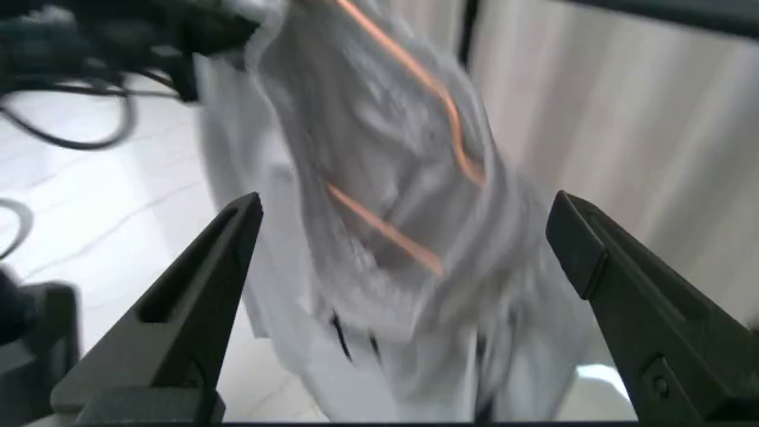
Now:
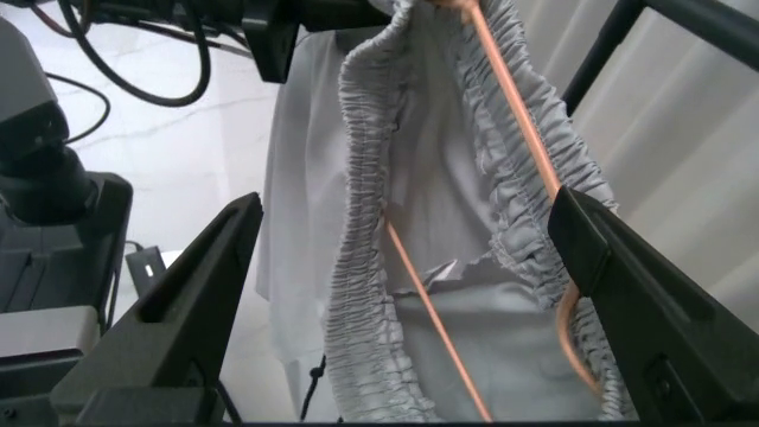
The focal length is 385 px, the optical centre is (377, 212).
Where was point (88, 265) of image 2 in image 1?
[42, 376]
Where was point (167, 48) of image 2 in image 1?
[85, 163]
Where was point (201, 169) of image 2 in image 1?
[149, 269]
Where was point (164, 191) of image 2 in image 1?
[115, 303]
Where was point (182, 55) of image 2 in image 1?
[101, 166]
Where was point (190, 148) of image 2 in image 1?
[132, 253]
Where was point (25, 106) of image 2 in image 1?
out of view
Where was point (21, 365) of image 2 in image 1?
out of view
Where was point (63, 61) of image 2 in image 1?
out of view
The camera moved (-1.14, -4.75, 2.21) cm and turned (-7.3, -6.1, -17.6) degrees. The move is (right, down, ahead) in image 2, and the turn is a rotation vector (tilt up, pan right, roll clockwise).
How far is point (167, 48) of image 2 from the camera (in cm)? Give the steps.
In image 1: (85, 163)
Lens distortion: small
With the camera's turn undone = (85, 163) rotated by (7.3, 6.1, 17.6) degrees = (169, 40)
Disparity in y = 40 − 48 = -8 px, too small to triangulate
Estimated depth ≈ 208.4 cm
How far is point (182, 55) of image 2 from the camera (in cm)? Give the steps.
In image 1: (101, 166)
Lens distortion: small
With the camera's turn undone = (101, 166) rotated by (7.3, 6.1, 17.6) degrees = (183, 47)
Disparity in y = 47 − 55 = -8 px, too small to triangulate
Estimated depth ≈ 206.8 cm
